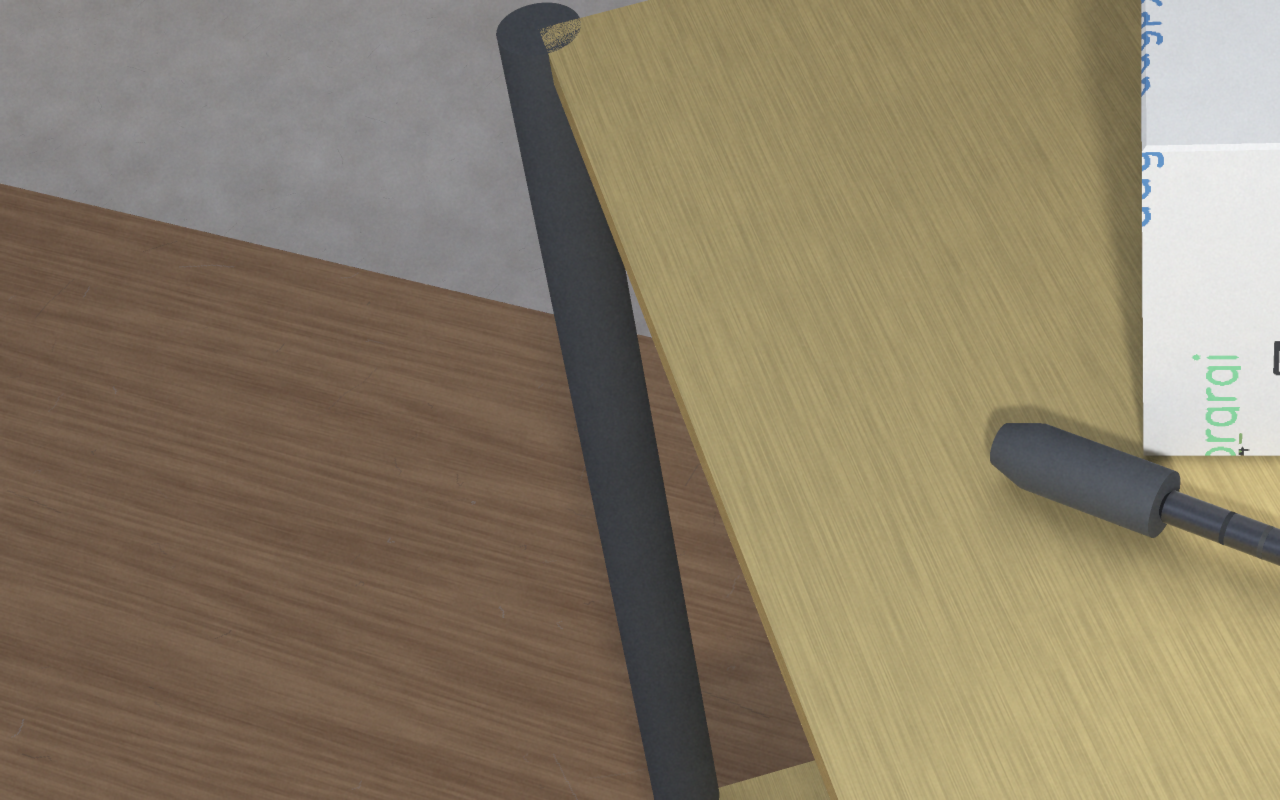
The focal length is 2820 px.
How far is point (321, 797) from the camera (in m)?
1.281
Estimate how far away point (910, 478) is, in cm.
54.5
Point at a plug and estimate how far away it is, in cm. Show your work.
Pixel: (1120, 488)
Edges: (1127, 528), (1151, 462)
Span in pixels = √((1151 − 1127)² + (528 − 462)²) = 70 px
True span ≈ 1.3 cm
Distance = focal length × true span ÷ span in pixels = 2820 × 1.3 ÷ 70 = 52.4 cm
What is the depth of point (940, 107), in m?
0.623
